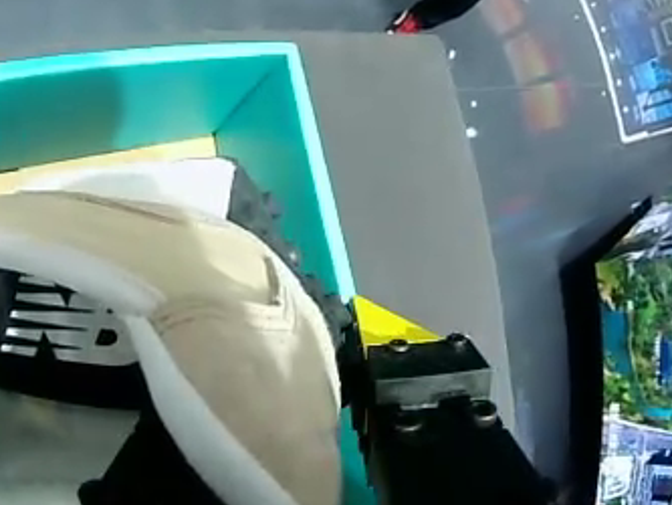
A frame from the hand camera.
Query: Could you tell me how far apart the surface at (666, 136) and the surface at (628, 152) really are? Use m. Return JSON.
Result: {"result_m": 1.32}
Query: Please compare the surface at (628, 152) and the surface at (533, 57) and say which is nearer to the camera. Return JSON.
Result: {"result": "surface at (533, 57)"}
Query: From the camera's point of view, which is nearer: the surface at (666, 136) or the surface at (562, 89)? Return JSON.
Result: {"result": "surface at (562, 89)"}
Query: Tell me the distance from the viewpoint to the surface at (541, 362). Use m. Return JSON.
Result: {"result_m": 1.75}
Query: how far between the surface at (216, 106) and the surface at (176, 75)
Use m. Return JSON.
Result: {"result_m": 0.06}
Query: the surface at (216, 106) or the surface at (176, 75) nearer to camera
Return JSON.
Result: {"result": "surface at (176, 75)"}
